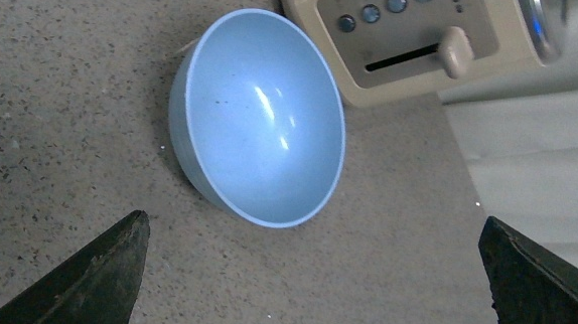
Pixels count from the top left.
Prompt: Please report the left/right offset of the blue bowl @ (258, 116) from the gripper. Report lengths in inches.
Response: 0.9 inches left

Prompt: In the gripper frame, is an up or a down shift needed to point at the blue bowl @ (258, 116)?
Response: down

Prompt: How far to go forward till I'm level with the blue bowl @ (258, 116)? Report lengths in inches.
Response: 7.7 inches

